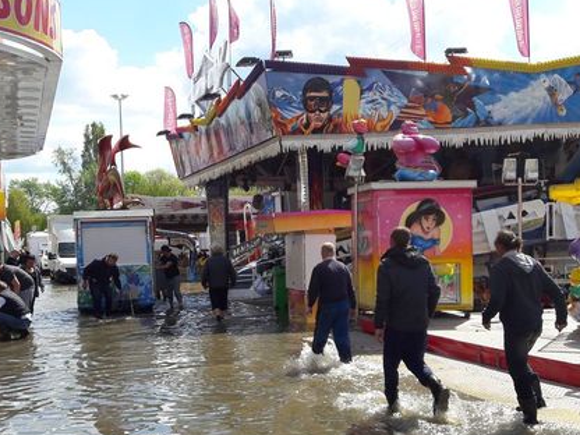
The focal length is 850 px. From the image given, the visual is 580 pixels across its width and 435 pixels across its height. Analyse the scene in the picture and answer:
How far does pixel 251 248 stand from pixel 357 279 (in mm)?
12320

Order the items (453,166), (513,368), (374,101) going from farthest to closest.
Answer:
(453,166), (374,101), (513,368)

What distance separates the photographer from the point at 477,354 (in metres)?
10.6

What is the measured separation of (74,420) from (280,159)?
23016 mm

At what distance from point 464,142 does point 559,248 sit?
4089 mm

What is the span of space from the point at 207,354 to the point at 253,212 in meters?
26.5

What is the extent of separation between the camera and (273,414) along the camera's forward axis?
7756 mm

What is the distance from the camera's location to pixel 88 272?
1809 cm

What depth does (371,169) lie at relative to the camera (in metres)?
29.3

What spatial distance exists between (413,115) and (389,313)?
17022 mm

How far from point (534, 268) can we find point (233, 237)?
124 feet

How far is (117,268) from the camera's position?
18.6m

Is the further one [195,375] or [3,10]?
[195,375]

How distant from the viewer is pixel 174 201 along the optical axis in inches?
1942

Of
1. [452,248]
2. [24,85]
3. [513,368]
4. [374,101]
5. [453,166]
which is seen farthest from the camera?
[453,166]

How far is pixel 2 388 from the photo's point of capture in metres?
9.53

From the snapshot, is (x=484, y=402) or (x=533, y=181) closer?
(x=484, y=402)

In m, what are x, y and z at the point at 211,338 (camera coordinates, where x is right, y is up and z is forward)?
(-1.32, -2.02, 14.12)

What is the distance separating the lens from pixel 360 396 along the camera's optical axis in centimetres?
840

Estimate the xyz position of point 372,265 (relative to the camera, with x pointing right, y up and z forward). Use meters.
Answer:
(1.40, -0.81, 14.32)

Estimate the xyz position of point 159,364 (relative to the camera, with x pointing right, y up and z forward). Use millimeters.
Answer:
(-1722, -1942, 11087)

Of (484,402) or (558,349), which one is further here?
(558,349)

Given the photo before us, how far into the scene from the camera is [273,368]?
10.5 m
